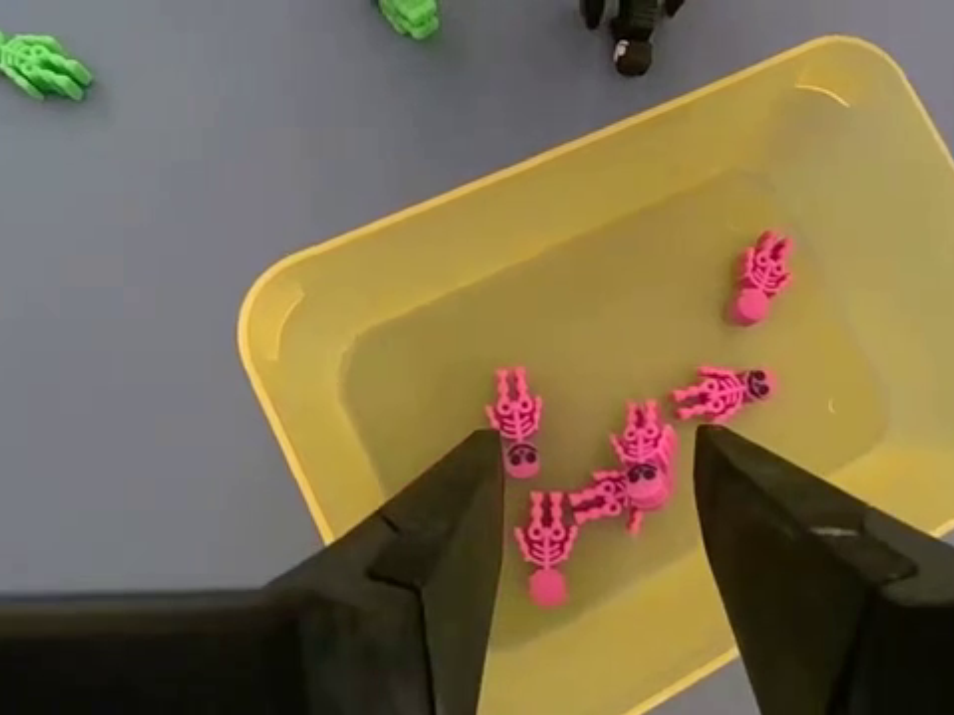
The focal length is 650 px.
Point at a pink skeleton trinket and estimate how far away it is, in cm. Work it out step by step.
Position in the image: (512, 415)
Endpoints: (513, 369), (513, 476)
Span in the image = 476 - 369 = 107 px
Actual span ≈ 3.4 cm
Distance from the camera = focal length * actual span / span in the image = 650 * 3.4 / 107 = 20.7 cm
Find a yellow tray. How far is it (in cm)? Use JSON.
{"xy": [552, 269], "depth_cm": 22.0}
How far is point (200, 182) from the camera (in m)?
0.215
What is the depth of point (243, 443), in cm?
20.3
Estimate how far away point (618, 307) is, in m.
0.221
